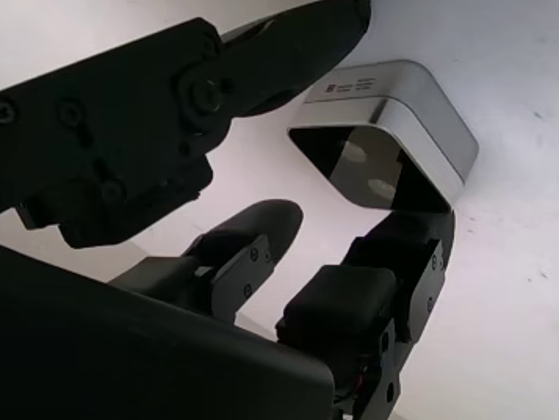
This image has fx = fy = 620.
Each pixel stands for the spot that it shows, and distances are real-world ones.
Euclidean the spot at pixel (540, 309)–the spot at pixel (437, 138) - 11.6 centimeters.
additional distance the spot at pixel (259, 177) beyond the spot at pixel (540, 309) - 4.9 centimeters.
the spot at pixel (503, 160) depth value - 17.4 centimeters.
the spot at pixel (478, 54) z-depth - 14.6 centimeters.
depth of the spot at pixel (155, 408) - 6.7 centimeters.
